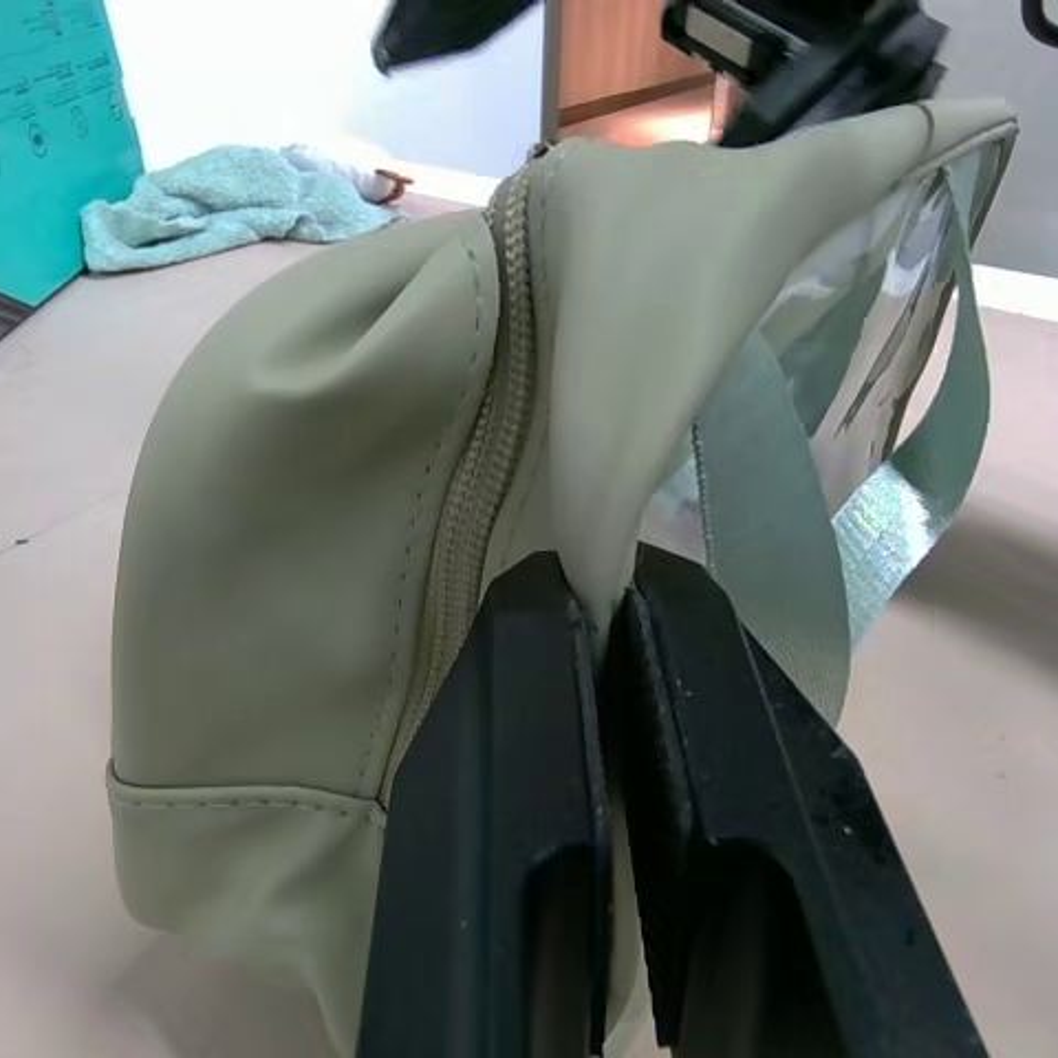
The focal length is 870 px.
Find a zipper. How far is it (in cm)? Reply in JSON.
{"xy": [483, 472], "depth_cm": 11.0}
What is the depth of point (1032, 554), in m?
0.315
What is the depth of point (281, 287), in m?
0.112
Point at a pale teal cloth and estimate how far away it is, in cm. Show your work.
Location: (234, 197)
Endpoints: (82, 222), (350, 183)
Size in pixels = sqrt((350 - 82)^2 + (222 - 183)^2) = 271 px
True size: about 18.8 cm
Depth = focal length * true size / size in pixels = 870 * 18.8 / 271 = 60.4 cm
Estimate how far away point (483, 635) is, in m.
0.075
